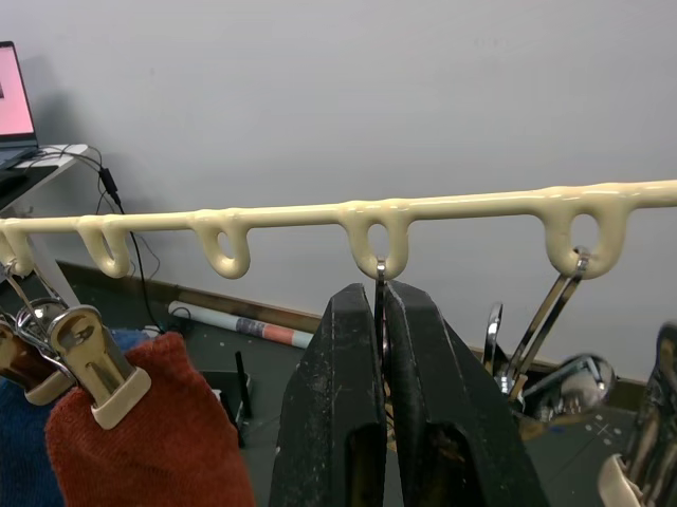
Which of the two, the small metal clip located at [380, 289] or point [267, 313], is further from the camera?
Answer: Point [267, 313] is more distant.
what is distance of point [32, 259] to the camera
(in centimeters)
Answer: About 14.6 cm.
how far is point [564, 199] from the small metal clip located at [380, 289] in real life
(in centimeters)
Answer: The distance is about 4.8 cm.
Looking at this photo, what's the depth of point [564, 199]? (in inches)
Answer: 3.7 in, roughly.
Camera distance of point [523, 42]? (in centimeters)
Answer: Roughly 67.9 cm from the viewpoint.
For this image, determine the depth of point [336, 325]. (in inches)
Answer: I'd say 3.1 in.
